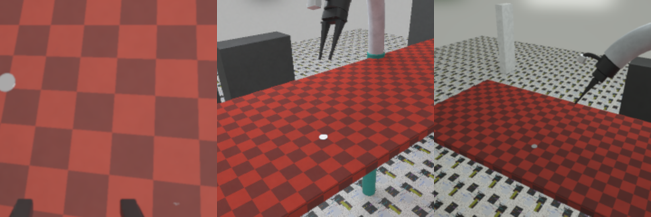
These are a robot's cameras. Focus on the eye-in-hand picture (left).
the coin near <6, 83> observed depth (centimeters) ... 32.1
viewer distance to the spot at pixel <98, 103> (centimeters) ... 30.9
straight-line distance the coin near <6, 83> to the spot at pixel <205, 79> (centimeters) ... 20.7
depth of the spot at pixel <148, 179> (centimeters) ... 28.8
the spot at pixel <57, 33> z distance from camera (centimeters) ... 33.3
